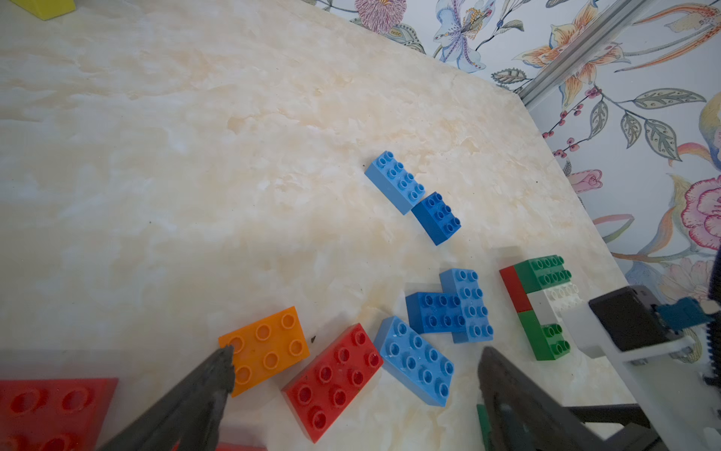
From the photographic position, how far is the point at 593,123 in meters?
0.554

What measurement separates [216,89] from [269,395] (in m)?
0.251

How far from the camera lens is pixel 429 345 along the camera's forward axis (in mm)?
201

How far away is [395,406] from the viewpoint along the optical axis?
0.617 feet

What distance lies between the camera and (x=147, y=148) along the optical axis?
0.193 m

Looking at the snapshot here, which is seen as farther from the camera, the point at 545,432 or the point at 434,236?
the point at 434,236

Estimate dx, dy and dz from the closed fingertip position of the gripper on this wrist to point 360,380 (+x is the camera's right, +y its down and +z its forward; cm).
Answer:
(0.2, 4.8, 7.0)

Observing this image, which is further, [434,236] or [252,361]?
[434,236]

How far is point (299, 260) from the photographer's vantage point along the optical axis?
0.673 feet

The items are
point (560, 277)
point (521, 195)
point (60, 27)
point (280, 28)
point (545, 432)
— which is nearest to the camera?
point (545, 432)

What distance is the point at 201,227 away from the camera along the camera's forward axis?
0.607 ft

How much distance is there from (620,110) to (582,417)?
0.592 meters

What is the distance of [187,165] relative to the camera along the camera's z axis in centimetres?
20.0

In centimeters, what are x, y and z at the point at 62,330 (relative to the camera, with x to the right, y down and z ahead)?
(-15.6, 5.4, 13.3)

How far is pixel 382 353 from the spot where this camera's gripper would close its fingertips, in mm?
97

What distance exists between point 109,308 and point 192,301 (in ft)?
0.133

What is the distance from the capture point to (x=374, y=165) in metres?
0.267

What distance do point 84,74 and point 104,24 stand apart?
0.204 feet

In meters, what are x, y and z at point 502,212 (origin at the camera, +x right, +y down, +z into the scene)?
(0.209, -0.010, 0.364)

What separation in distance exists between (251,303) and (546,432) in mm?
167

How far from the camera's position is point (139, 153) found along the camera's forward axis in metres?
0.189

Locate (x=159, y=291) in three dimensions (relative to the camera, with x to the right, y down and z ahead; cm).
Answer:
(-12.4, 4.2, 15.8)

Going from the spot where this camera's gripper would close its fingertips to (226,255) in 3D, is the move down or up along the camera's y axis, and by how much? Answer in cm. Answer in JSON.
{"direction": "up", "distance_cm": 2.6}

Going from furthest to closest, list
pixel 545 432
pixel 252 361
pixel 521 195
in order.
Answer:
pixel 521 195 → pixel 252 361 → pixel 545 432

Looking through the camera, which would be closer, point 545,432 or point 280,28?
point 545,432

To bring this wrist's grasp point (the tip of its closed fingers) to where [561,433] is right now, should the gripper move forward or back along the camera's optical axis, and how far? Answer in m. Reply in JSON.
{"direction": "back", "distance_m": 0.036}

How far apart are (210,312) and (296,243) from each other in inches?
2.94
